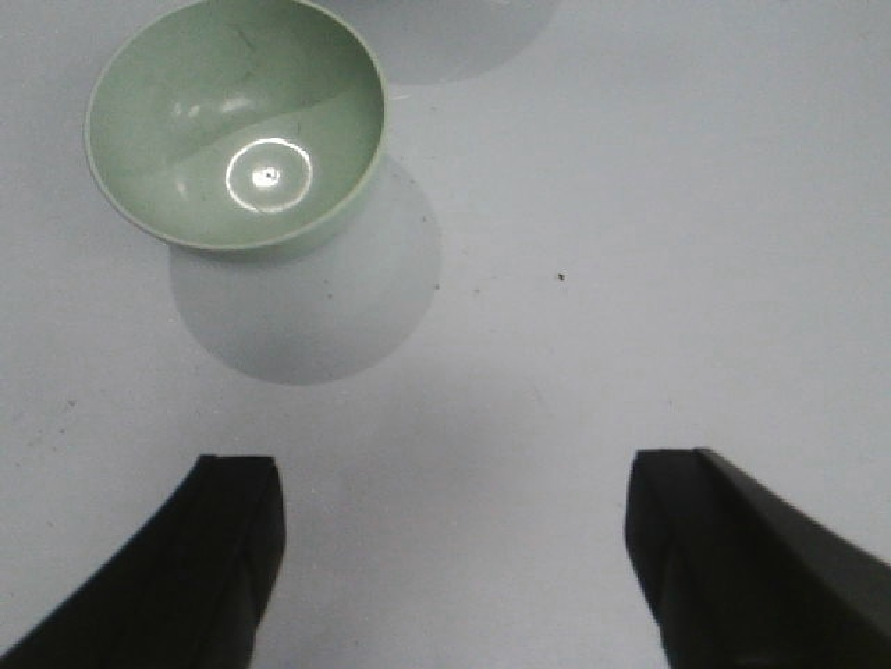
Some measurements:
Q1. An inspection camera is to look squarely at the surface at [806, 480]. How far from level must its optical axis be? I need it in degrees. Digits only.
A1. 90

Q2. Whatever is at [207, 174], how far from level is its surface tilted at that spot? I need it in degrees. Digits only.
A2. 2

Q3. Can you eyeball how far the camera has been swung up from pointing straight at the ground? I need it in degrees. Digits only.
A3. 19

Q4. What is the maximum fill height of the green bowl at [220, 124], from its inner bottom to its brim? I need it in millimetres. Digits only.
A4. 57

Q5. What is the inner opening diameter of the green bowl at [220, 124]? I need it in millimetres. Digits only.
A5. 132

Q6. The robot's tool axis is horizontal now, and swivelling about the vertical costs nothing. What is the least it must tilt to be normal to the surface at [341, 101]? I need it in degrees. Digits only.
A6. 21

